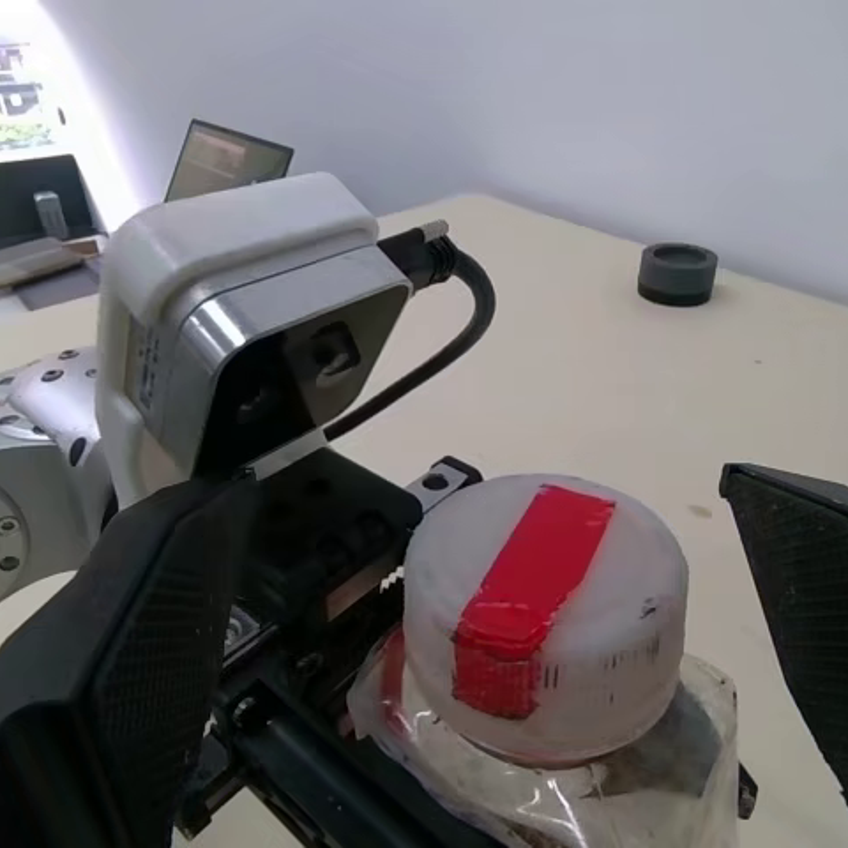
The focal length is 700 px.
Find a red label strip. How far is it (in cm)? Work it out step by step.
Position in the image: (541, 566)
Edges: (478, 710), (567, 490)
Apparent size = sqrt((567 - 478)**2 + (710 - 490)**2) = 237 px
True size ~ 3.4 cm
Depth = focal length * true size / apparent size = 700 * 3.4 / 237 = 10.0 cm
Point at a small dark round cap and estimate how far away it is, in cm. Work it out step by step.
Position in the image: (679, 272)
Edges: (642, 268), (713, 280)
Apparent size = sqrt((713 - 642)**2 + (280 - 268)**2) = 72 px
True size ~ 5.9 cm
Depth = focal length * true size / apparent size = 700 * 5.9 / 72 = 57.4 cm
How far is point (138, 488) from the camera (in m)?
0.131
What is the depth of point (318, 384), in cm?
12.6
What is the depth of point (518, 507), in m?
0.104
